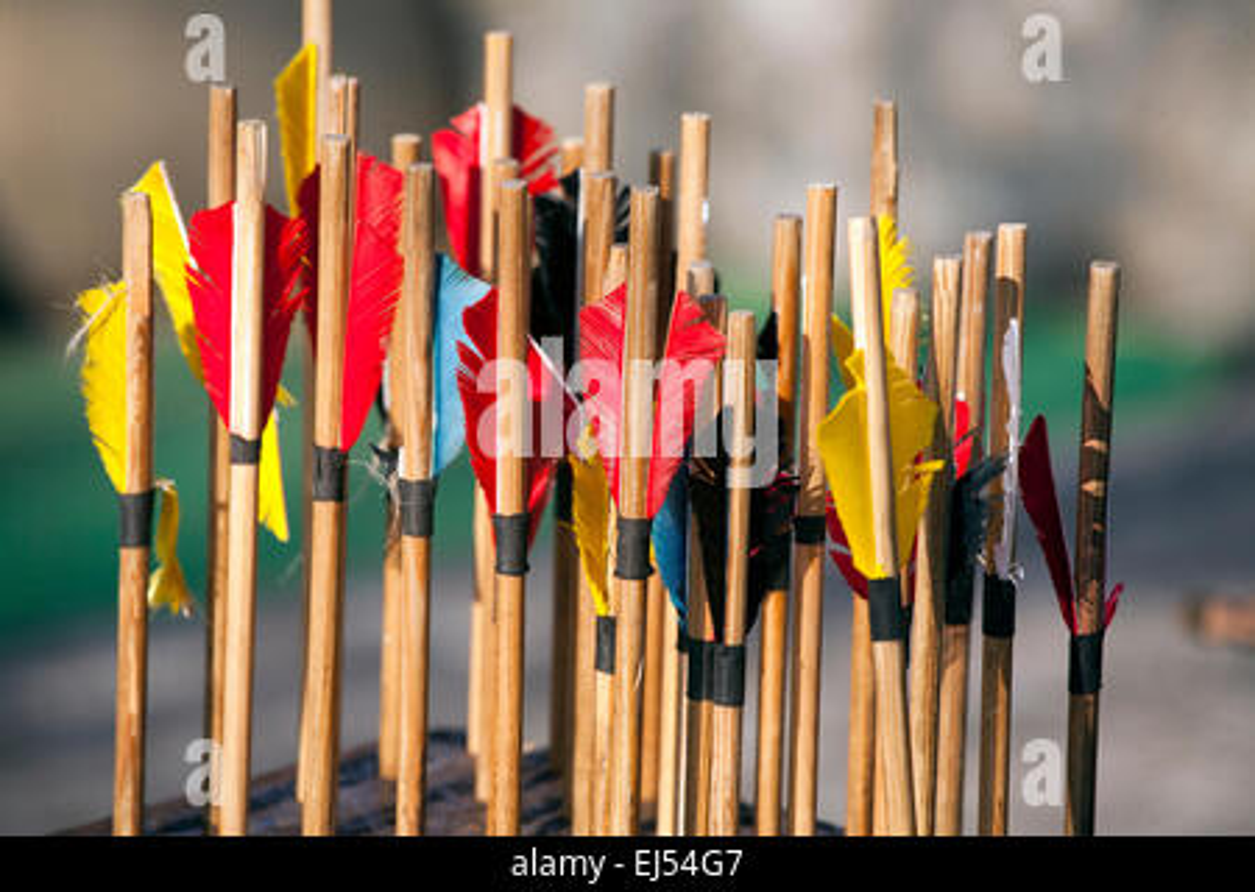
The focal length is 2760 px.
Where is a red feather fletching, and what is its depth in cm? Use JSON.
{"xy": [363, 285], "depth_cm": 94.5}
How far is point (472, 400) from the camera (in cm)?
92.5
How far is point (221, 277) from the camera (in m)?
0.944
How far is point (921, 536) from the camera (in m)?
0.911
